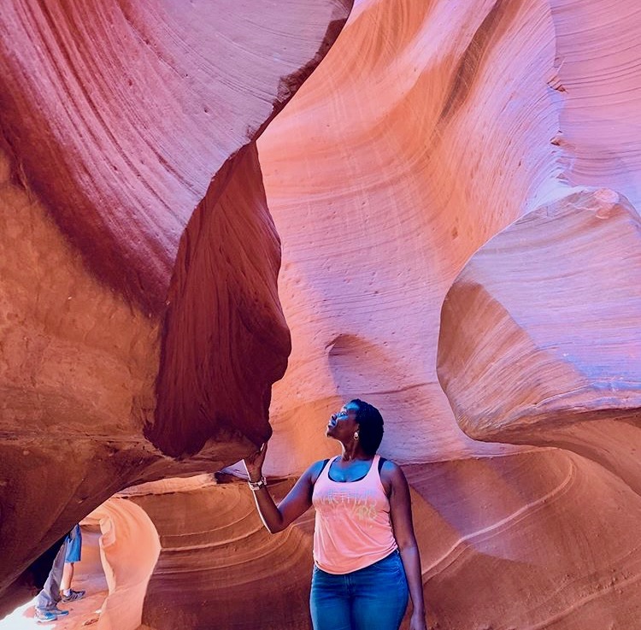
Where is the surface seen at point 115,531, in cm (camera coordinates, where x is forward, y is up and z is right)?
(448, -141, -133)

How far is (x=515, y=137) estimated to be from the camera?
2.70m

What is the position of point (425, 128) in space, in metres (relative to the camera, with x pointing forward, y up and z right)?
(3.64, 0.98, 0.55)

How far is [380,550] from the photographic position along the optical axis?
1.87 meters

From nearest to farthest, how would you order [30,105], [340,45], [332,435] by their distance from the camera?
[30,105]
[332,435]
[340,45]

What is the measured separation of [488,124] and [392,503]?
1.76 m

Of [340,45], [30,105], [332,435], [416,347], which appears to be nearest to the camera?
[30,105]

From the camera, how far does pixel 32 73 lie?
4.23 ft

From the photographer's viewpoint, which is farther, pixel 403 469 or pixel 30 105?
pixel 403 469

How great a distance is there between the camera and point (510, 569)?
2914 mm

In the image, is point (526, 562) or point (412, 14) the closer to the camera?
point (526, 562)

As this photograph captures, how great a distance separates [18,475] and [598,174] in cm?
200

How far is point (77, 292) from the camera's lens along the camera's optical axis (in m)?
1.28

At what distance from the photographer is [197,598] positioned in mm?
3502

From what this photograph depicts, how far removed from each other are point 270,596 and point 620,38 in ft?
9.73

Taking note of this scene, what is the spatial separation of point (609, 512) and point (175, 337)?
2.01 meters

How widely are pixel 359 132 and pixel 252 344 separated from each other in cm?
225

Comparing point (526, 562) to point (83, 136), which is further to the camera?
point (526, 562)

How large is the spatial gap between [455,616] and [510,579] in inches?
11.7

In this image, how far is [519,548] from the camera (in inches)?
115

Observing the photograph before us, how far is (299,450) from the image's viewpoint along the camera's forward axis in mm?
3480

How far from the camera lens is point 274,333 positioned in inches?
91.5

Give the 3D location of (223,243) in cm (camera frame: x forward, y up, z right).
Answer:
(202, 21, -28)
